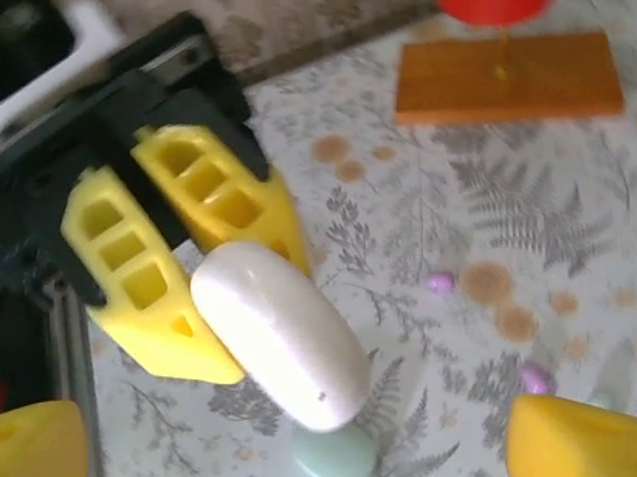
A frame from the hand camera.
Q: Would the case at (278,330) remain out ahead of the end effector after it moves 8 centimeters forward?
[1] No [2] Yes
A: 1
